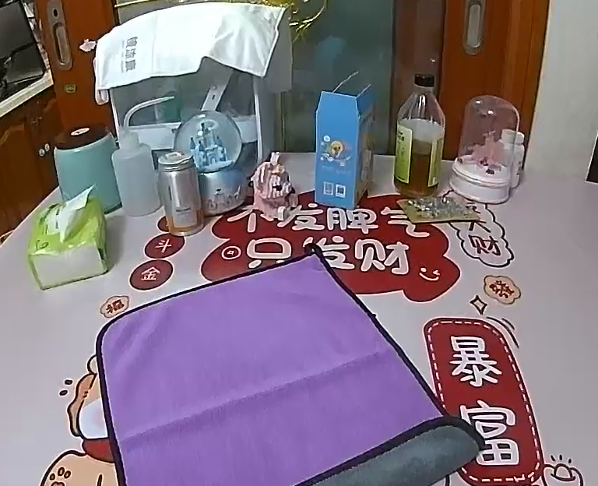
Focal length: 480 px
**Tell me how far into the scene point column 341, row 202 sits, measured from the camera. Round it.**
About 73 cm.

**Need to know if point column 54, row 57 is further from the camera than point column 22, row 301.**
Yes.

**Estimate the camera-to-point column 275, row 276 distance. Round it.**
About 58 cm.

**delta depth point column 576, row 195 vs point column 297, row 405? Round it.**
About 42 cm.

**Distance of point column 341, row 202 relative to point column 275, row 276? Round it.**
About 21 cm.

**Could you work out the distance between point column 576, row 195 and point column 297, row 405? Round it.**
About 74 cm.

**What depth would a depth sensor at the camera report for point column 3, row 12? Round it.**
About 189 cm.

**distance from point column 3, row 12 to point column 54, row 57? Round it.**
About 161 cm.

